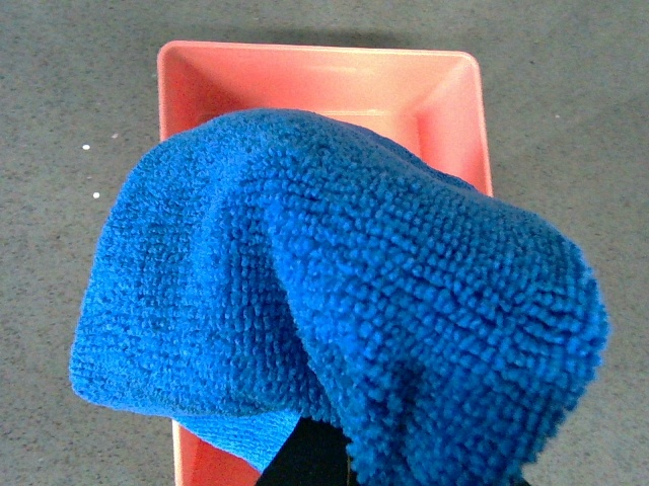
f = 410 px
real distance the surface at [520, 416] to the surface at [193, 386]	57 mm
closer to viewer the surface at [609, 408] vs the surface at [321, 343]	the surface at [321, 343]
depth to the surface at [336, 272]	67 mm
